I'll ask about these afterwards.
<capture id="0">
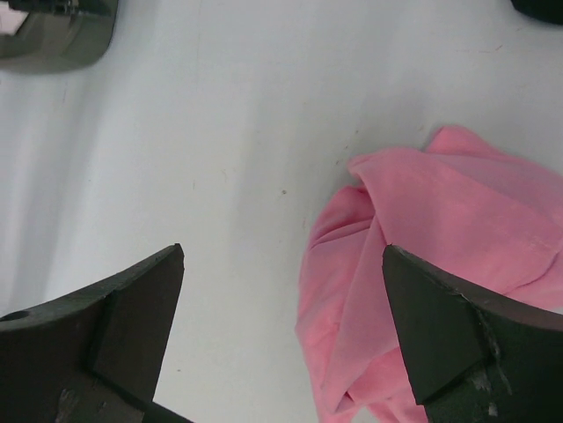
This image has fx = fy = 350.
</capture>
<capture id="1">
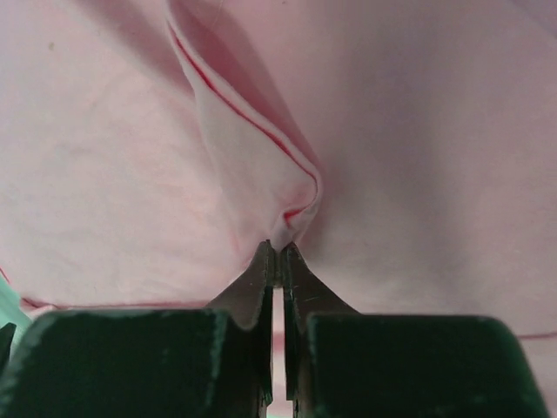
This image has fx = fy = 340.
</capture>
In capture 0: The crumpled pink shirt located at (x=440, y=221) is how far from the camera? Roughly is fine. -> 21 cm
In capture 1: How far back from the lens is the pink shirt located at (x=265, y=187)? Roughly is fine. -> 14 cm
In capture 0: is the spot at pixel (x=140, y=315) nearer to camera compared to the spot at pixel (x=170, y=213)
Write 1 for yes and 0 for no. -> 1
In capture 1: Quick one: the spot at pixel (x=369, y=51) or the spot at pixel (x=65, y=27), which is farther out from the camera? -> The spot at pixel (x=65, y=27)
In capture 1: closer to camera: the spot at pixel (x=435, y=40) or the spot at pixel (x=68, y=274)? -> The spot at pixel (x=435, y=40)
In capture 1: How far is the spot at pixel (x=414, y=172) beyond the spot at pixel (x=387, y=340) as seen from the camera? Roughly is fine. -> 8 cm
